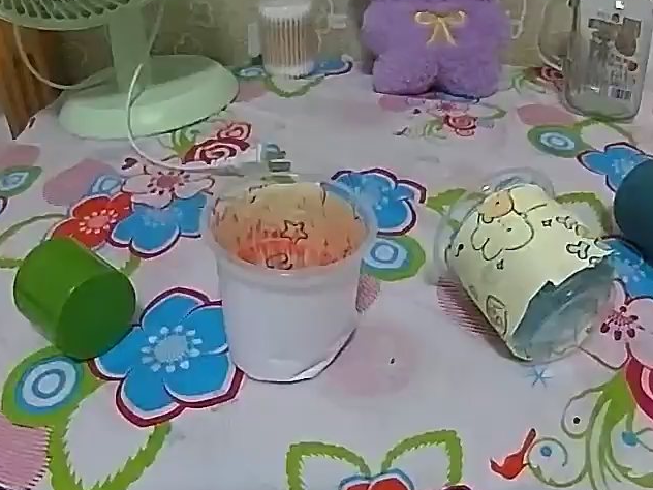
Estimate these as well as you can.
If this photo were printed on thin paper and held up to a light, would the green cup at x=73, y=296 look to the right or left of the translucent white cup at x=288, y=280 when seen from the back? right
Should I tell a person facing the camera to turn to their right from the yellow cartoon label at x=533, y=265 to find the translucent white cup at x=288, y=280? yes
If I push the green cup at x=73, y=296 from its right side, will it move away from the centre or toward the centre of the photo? away from the centre
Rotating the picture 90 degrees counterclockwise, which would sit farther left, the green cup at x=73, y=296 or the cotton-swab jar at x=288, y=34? the cotton-swab jar
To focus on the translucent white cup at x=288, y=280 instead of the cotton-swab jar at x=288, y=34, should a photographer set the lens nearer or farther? nearer
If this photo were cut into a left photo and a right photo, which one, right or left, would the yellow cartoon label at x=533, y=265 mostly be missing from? left
